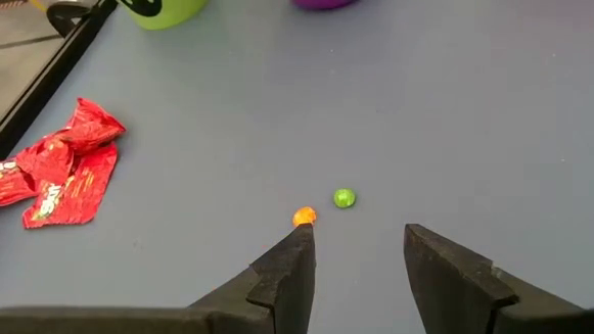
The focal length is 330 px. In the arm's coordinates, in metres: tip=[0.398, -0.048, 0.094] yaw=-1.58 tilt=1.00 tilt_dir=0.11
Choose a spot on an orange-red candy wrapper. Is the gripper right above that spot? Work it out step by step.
Orange-red candy wrapper: pixel (66, 204)
Going straight down, the gripper lands at: (382, 323)
Offset right in the image ≈ -0.263 m
Offset up in the image ≈ 0.110 m
Image right, in the arm's axes = (cos(yaw), sin(yaw)) = (cos(-1.58), sin(-1.58)) = (-0.009, -1.000)
Image up, in the arm's axes = (-sin(yaw), cos(yaw)) = (1.000, -0.009)
Move = offset right × image right + offset up × image up = -0.263 × (-0.009, -1.000) + 0.110 × (1.000, -0.009) = (0.112, 0.262) m
New position = tip + move = (0.398, -0.048) + (0.112, 0.262) = (0.510, 0.214) m
Distance to move = √(0.112² + 0.262²) = 0.285 m
Lined up (within 0.02 m)? 0.285 ≥ 0.02, so no
